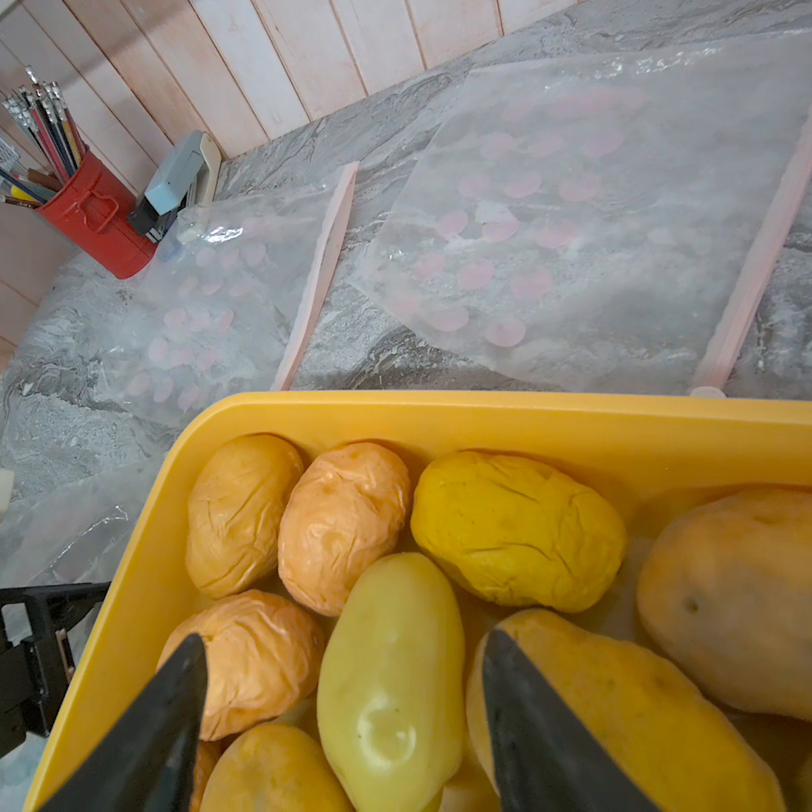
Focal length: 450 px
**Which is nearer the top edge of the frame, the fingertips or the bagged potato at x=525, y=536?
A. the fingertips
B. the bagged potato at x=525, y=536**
B

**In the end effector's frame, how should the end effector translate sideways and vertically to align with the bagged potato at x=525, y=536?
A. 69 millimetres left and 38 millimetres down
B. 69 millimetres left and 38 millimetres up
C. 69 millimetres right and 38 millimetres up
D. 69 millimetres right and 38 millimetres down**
D

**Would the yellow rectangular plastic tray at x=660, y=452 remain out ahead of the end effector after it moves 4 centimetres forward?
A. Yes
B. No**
A

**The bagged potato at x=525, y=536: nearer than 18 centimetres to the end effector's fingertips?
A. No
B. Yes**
B

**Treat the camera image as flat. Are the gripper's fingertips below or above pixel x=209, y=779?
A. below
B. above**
B

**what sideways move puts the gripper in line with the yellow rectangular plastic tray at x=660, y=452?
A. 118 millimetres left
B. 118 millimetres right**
B

